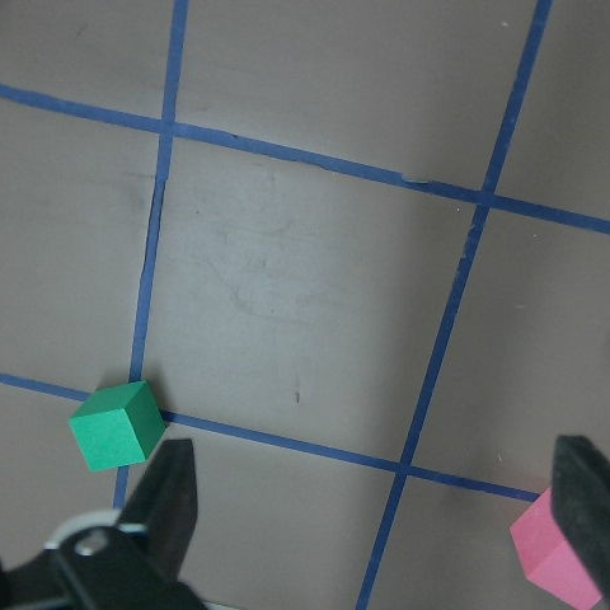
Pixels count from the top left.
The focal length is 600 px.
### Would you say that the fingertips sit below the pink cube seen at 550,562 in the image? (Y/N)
N

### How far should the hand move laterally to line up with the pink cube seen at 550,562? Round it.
15 centimeters to the right

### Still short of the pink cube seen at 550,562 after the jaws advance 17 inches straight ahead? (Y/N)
N

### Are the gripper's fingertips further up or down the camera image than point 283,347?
down

